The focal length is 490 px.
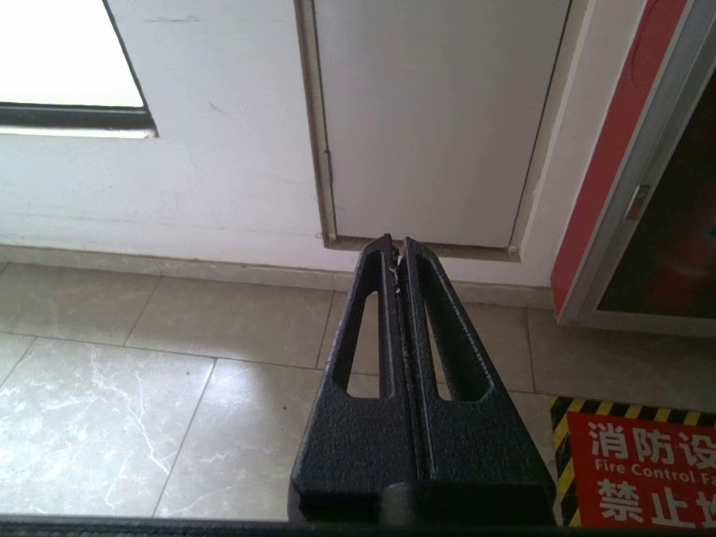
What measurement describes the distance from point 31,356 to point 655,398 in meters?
1.76

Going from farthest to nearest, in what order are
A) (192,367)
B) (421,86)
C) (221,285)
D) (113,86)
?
1. (221,285)
2. (192,367)
3. (113,86)
4. (421,86)

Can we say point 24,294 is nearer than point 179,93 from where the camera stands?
No

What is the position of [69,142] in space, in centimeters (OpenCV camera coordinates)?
(-77.9, -34.0, 131.7)

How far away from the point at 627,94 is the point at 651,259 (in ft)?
1.21

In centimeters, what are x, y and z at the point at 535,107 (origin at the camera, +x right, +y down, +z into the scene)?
(39.6, -35.9, 109.2)

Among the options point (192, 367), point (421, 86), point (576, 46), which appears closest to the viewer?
point (576, 46)

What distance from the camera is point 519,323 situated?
145.5 centimetres

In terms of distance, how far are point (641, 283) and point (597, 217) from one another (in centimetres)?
22.8

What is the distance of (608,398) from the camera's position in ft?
4.20

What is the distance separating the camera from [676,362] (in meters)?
1.34

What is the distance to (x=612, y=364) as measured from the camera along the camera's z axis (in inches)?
53.01

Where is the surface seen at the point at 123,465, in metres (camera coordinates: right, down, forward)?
(-0.586, 0.493, 1.210)

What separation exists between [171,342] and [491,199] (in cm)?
100.9

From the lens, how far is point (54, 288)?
1622 millimetres

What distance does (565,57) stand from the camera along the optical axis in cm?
100.8

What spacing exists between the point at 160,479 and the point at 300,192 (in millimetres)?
805

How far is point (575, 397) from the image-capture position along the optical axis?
4.224 feet

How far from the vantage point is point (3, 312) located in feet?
5.12

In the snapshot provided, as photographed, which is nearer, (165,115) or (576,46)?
(576,46)

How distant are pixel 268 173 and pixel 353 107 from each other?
0.29 m

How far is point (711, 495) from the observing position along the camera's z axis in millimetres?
1110

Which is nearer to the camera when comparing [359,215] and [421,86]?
[421,86]
